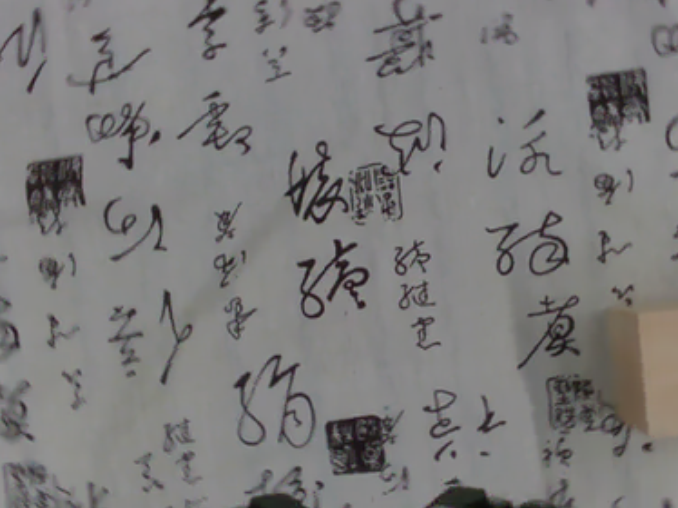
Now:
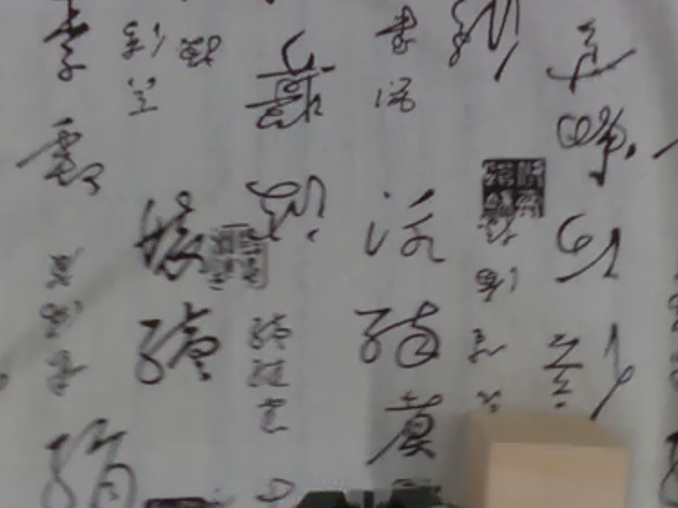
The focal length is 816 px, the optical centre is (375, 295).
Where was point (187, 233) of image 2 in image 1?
[328, 179]
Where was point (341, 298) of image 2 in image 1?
[472, 219]
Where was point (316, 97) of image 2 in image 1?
[427, 42]
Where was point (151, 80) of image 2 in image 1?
[282, 49]
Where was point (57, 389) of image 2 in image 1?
[235, 332]
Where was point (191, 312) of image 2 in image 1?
[340, 248]
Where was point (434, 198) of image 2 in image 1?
[545, 117]
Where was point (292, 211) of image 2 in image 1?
[418, 146]
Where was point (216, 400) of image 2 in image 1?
[373, 325]
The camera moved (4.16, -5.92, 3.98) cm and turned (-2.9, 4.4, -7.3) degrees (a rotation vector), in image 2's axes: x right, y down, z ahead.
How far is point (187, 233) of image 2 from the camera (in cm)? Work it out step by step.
Match in image 1: (328, 179)
Lens distortion: small
Without the rotation = (328, 179) rotated by (2.9, -4.4, 7.3) degrees = (282, 127)
Disparity in y = 127 − 233 = -106 px
Pixels from centre = 127 − 295 = -168 px
Depth = (focal length × move down − pixels from centre × move ahead) / disparity = (816 × (-5.92) − (-168) × 3.98) / (-106) = (-4830.72 − (-668.64)) / (-106) = -4162.08 / (-106) = 39.3 cm
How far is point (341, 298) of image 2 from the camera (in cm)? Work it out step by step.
Match in image 1: (472, 219)
Lens distortion: small
Without the rotation = (472, 219) rotated by (2.9, -4.4, 7.3) degrees = (421, 187)
Disparity in y = 187 − 298 = -111 px
Pixels from centre = 187 − 295 = -108 px
Depth = (focal length × move down − pixels from centre × move ahead) / disparity = (816 × (-5.92) − (-108) × 3.98) / (-111) = (-4830.72 − (-429.84)) / (-111) = -4400.88 / (-111) = 39.6 cm
